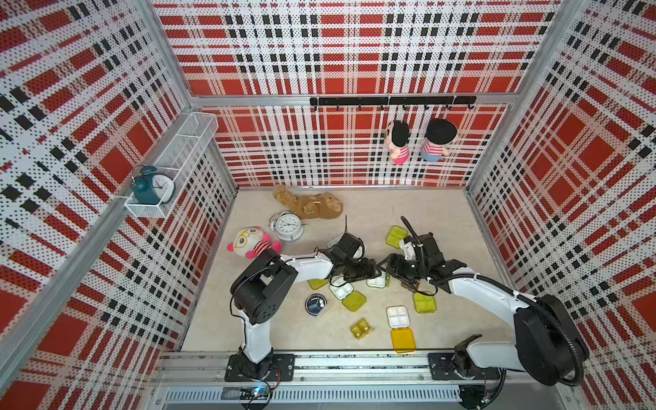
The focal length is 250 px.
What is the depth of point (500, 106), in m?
0.96
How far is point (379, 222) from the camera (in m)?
1.11
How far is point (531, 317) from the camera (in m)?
0.43
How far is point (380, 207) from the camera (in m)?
1.16
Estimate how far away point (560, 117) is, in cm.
76.2
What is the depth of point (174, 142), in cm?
77.5
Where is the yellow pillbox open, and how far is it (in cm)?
(399, 321), 83.5 cm
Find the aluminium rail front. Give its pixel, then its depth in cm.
(353, 369), 76.2 cm
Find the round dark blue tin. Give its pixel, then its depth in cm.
(316, 304), 86.8 cm
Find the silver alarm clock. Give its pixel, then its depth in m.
(288, 226), 1.047 m
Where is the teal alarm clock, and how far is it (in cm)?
(161, 188), 66.0 cm
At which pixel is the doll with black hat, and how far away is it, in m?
(440, 132), 0.943 m
